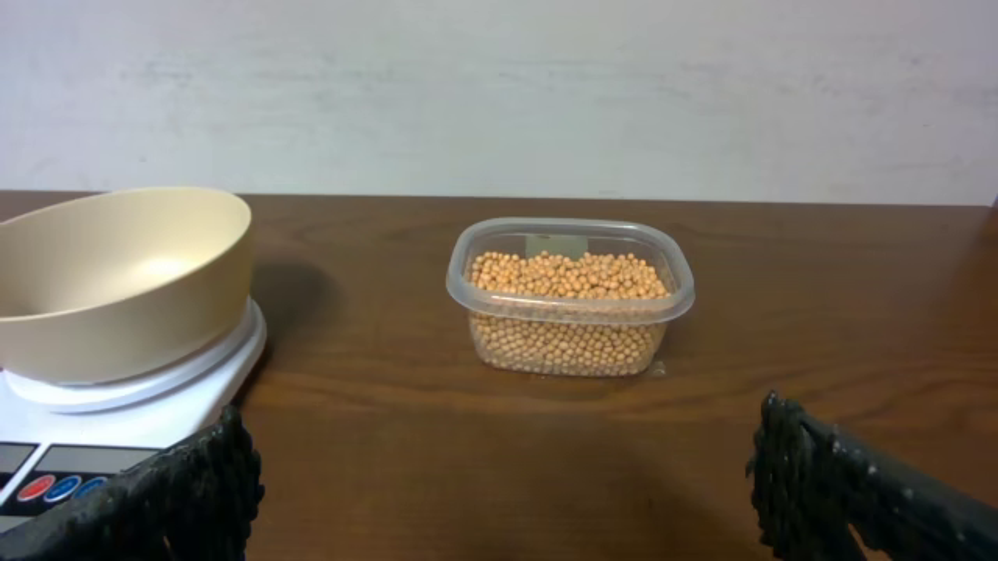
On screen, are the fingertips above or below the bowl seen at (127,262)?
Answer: Below.
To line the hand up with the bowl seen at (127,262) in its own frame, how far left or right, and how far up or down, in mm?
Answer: 275 mm left; 73 mm down.
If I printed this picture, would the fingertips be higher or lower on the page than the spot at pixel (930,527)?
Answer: Higher.
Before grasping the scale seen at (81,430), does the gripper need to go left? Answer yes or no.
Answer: Yes.
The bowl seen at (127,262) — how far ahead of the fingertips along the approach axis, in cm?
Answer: 27 cm.
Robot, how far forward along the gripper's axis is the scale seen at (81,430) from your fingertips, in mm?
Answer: 148 mm.
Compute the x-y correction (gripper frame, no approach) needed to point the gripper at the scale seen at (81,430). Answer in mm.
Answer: 234 mm left; 125 mm down.
